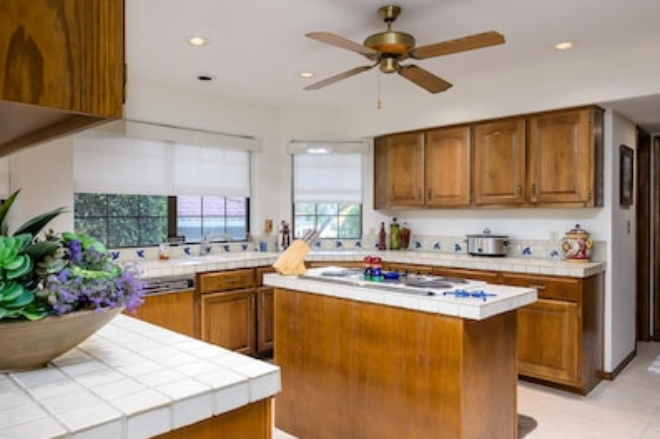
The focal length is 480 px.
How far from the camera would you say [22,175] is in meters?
3.33

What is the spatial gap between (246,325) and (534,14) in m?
3.14

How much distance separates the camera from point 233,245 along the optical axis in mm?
4869

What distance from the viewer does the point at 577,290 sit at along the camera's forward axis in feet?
11.8

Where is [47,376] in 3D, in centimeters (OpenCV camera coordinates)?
(-60, 33, 98)

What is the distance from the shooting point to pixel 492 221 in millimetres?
4690

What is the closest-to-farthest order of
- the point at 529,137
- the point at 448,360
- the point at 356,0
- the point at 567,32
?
the point at 448,360
the point at 356,0
the point at 567,32
the point at 529,137

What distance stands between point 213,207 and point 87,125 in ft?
12.7

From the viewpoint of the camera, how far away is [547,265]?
12.4 ft

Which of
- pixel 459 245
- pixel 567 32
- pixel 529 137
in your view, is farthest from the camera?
pixel 459 245

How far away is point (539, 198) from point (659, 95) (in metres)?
1.06

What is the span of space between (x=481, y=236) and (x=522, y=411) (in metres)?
1.63

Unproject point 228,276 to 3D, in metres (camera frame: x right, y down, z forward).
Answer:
(-0.87, 0.49, 4.05)

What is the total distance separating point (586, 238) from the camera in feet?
13.0

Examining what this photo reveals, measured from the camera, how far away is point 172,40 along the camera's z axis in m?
3.24

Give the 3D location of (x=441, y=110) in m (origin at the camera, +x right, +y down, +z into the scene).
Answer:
(1.03, -1.02, 4.59)

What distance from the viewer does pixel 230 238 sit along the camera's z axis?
493cm

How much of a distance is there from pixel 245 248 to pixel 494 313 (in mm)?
3247

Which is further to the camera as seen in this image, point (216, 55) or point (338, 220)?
point (338, 220)

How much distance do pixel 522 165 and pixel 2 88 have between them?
402 cm

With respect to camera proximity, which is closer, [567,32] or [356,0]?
[356,0]

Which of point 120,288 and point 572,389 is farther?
point 572,389

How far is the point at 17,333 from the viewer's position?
2.93 feet
